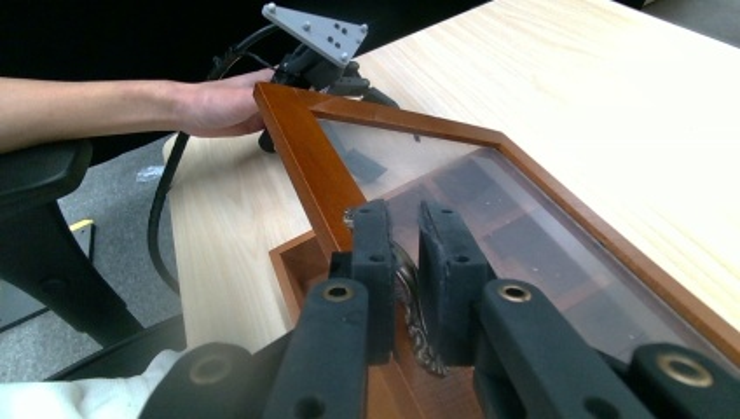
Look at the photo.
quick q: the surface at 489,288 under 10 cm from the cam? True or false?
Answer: true
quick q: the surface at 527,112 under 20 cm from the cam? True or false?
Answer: false
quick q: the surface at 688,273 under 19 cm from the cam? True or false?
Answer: false
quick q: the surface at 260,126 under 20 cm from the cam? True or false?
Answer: false
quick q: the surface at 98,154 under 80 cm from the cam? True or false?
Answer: false
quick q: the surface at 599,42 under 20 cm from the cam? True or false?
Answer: false
